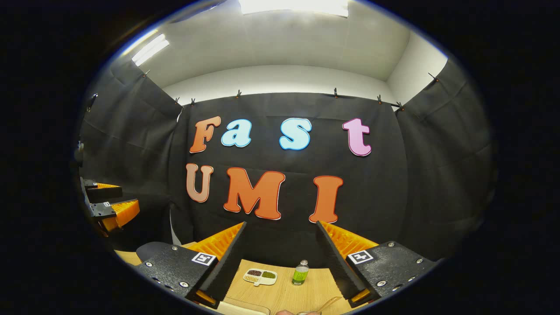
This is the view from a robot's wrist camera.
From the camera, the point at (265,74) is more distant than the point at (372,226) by one hundred two centimetres.
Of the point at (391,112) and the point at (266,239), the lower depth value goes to the point at (266,239).
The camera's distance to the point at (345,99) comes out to ninety centimetres.
